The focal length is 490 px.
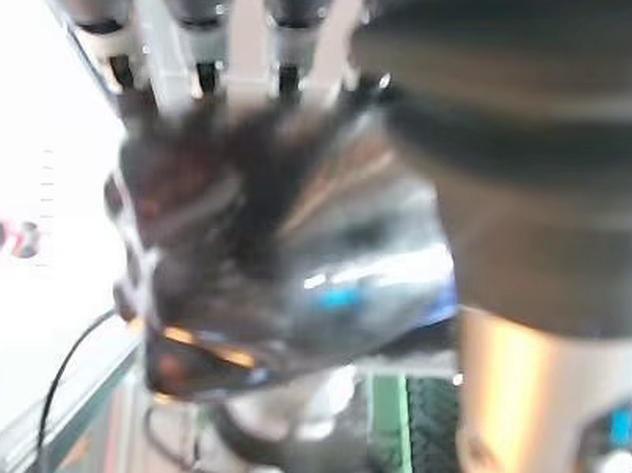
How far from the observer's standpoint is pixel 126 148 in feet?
0.421

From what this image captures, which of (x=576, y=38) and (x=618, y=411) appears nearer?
(x=576, y=38)

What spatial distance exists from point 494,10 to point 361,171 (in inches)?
2.90

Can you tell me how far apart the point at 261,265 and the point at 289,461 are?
0.370ft

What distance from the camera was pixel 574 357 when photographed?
0.078m

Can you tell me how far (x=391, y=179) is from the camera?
129mm

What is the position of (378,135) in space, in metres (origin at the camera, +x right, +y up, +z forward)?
(0.015, 0.025, 0.130)

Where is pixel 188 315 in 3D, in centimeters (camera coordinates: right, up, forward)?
(-3.1, -2.0, 11.7)

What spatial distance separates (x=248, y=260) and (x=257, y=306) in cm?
1.2

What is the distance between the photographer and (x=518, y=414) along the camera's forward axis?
0.090 meters

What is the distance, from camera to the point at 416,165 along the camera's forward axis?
2.84 inches

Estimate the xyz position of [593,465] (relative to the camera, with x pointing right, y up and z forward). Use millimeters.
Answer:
(51, -43, 94)

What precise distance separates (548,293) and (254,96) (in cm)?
9.3

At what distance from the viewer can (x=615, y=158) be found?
2.28 inches

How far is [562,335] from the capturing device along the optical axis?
0.250 ft

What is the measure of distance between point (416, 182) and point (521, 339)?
0.058 m

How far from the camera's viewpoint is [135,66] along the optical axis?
5.46 inches

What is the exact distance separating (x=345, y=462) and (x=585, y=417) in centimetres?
12.5

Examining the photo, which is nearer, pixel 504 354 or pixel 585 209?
pixel 585 209

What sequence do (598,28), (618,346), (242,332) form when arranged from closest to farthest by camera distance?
(598,28) → (618,346) → (242,332)

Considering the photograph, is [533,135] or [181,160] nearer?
[533,135]

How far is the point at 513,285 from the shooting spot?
74 mm

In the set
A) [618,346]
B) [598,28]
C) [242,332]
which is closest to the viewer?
[598,28]
